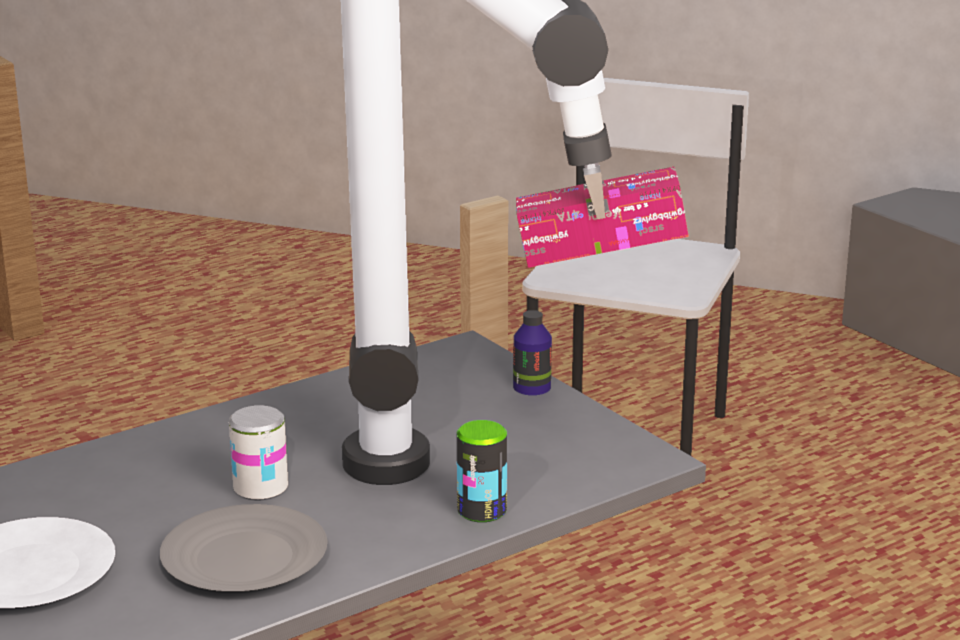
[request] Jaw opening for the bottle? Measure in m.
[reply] roughly 0.06 m
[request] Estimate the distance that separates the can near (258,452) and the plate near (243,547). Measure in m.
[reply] roughly 0.14 m
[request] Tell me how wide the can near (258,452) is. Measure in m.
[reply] roughly 0.07 m
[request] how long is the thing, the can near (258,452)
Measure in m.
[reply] roughly 0.12 m
